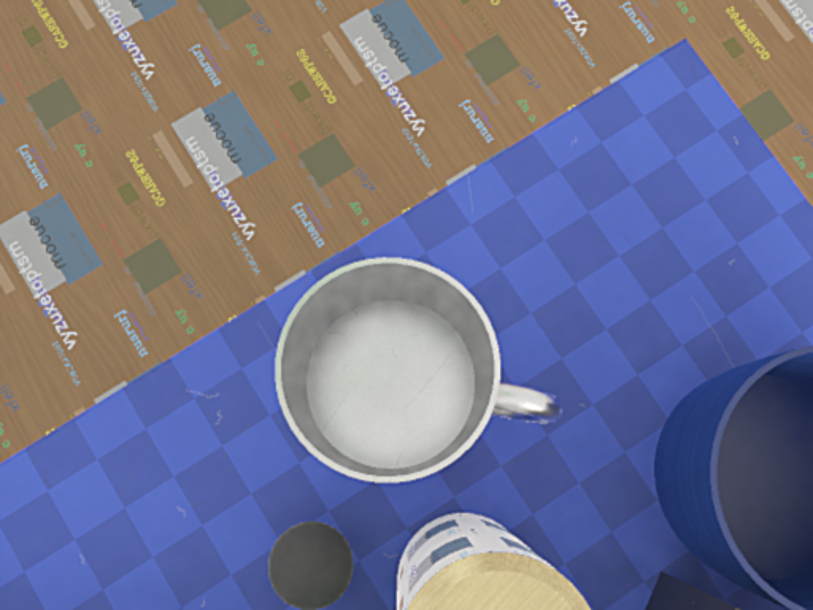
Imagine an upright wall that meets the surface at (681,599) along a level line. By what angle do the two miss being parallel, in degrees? 0
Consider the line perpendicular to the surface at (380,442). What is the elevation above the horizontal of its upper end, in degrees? 90
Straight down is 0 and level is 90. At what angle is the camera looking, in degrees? 10
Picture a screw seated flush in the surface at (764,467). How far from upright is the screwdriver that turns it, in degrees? 0
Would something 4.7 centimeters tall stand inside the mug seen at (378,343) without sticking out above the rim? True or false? True.
